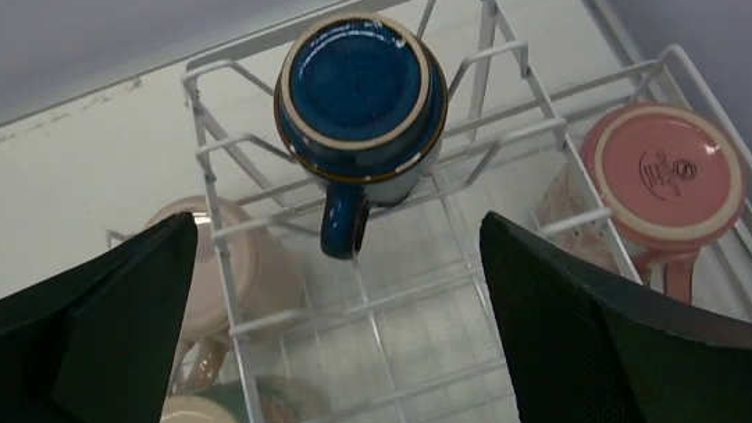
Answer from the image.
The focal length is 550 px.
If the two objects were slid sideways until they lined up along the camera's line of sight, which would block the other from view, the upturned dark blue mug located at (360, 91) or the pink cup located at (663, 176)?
the upturned dark blue mug
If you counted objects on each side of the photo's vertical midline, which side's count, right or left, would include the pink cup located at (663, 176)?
right
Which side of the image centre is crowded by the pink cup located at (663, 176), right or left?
right
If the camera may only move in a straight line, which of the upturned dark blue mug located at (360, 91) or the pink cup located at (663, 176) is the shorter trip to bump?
the upturned dark blue mug
